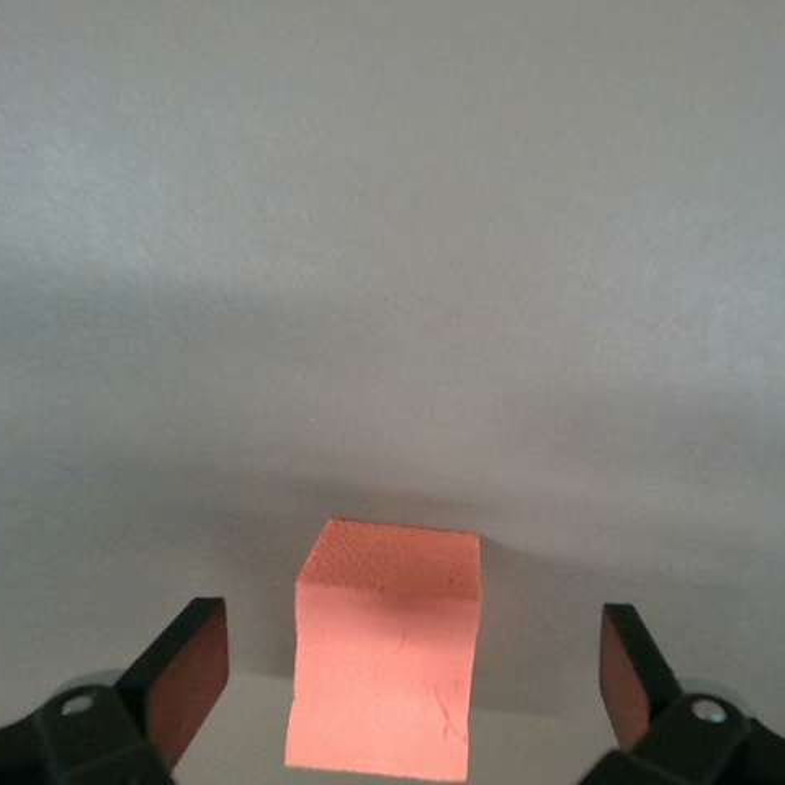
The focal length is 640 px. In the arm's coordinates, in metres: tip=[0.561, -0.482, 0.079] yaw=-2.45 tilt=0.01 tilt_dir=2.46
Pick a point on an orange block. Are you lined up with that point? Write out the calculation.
Orange block: at (388, 646)
Going straight down, the gripper lands at: (420, 596)
Gap right in the image ≈ -0.010 m
Gap up in the image ≈ -0.014 m
Image right, in the arm's axes = (cos(yaw), sin(yaw)) = (cos(-2.45), sin(-2.45)) = (-0.770, -0.638)
Image up, in the arm's axes = (-sin(yaw), cos(yaw)) = (0.638, -0.770)
Move = gap right × image right + gap up × image up = -0.010 × (-0.770, -0.638) + (-0.014) × (0.638, -0.770) = (-0.001, 0.017) m
Goal = tip + move = (0.561, -0.482) + (-0.001, 0.017) = (0.560, -0.465) m
Distance to move = √((-0.001)² + 0.017²) = 0.017 m
Lined up (within 0.02 m)? 0.017 < 0.02, so yes
